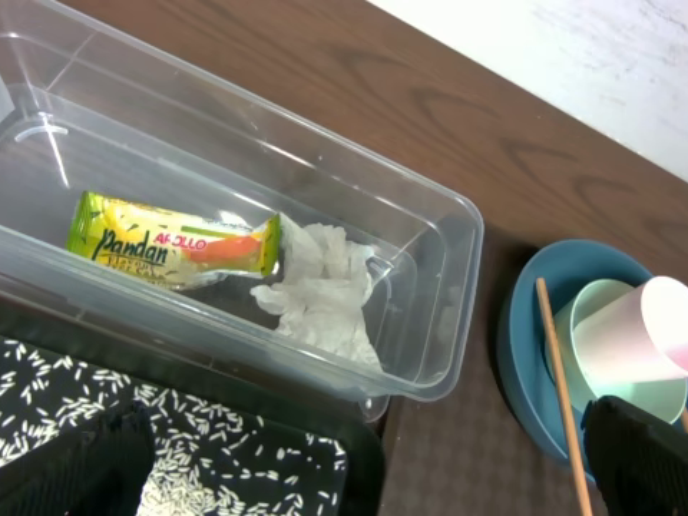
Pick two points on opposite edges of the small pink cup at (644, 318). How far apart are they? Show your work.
True span ~ 6.9 cm
Edges: (642, 285), (650, 379)
Span in pixels = sqrt((650 - 642)**2 + (379 - 285)**2) = 94 px
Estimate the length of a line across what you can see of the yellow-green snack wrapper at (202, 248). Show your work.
True span ~ 12.8 cm
Edges: (69, 233), (277, 258)
Span in pixels = sqrt((277 - 69)**2 + (258 - 233)**2) = 209 px
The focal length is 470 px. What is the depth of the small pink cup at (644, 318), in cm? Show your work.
Distance = focal length * true span / span in pixels = 470 * 6.9 / 94 = 34.5 cm
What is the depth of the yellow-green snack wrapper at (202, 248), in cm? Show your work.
Distance = focal length * true span / span in pixels = 470 * 12.8 / 209 = 28.8 cm
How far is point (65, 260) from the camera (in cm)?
20.2
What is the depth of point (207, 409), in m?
0.289
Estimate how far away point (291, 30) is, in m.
0.458
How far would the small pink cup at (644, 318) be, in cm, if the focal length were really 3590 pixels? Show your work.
Distance = focal length * true span / span in pixels = 3590 * 6.9 / 94 = 263.5 cm
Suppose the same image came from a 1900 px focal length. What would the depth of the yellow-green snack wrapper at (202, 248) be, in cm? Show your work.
Distance = focal length * true span / span in pixels = 1900 * 12.8 / 209 = 116.4 cm
